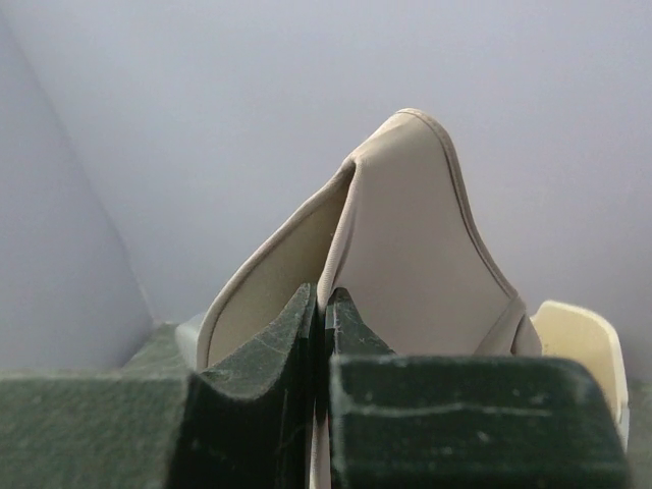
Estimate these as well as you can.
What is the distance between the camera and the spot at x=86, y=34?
about 63.5 centimeters

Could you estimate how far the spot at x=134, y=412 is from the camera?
about 3.2 centimeters

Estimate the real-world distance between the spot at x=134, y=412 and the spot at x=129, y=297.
about 94.4 centimeters

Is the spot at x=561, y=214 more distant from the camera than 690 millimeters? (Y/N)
N

